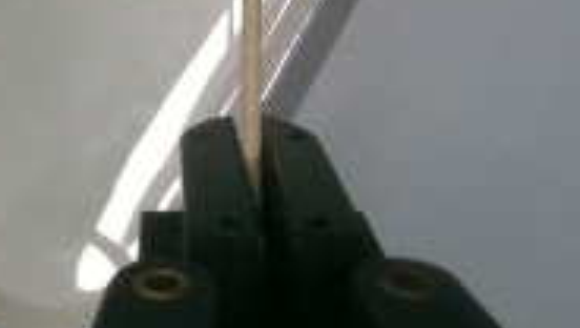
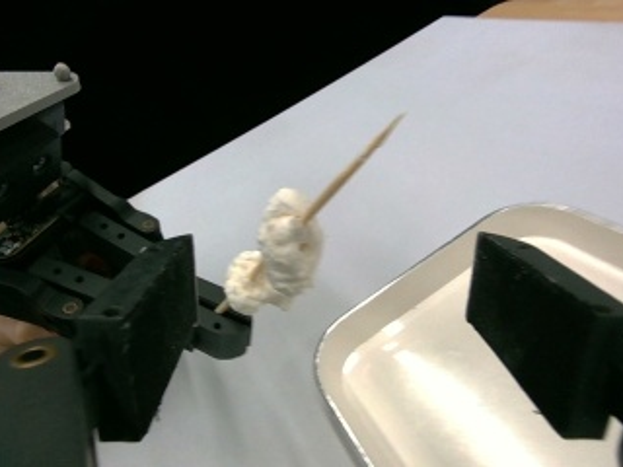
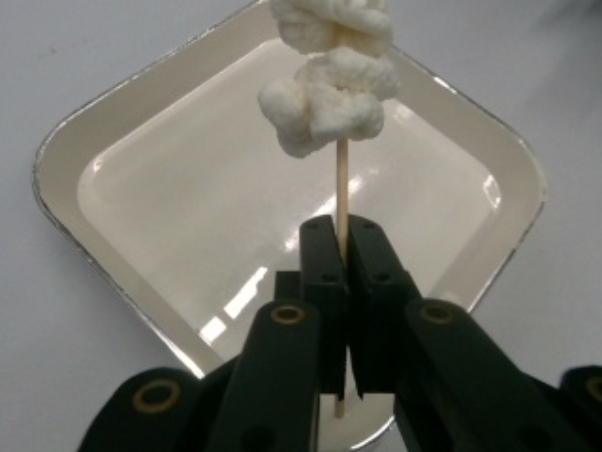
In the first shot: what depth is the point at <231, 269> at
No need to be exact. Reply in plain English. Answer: 75 mm, roughly.
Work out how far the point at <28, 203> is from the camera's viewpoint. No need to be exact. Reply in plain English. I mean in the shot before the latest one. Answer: I'd estimate 176 mm.
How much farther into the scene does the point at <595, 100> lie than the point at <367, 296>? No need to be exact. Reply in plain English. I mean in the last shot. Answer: About 136 mm further away.
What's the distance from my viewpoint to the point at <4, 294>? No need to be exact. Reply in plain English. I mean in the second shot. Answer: The camera is 165 mm from the point at <4, 294>.
